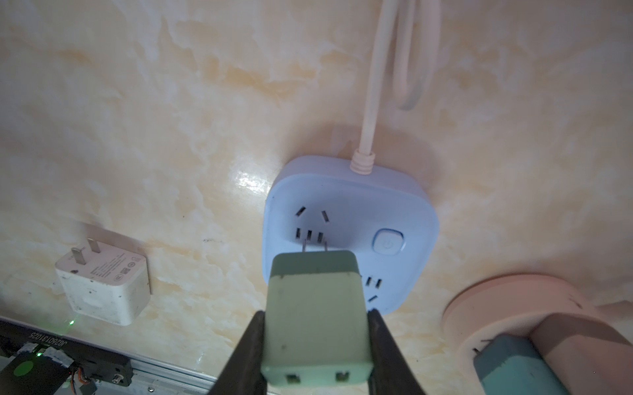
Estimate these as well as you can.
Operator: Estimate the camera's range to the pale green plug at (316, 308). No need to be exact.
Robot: Approximately 0.09 metres.
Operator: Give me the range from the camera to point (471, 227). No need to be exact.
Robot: It's roughly 0.15 metres from the lens.
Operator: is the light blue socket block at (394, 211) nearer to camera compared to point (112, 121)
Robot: yes
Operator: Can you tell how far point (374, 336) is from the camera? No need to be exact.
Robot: It's 0.08 metres away.
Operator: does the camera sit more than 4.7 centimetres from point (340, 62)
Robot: yes
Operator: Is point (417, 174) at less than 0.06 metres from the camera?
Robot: no
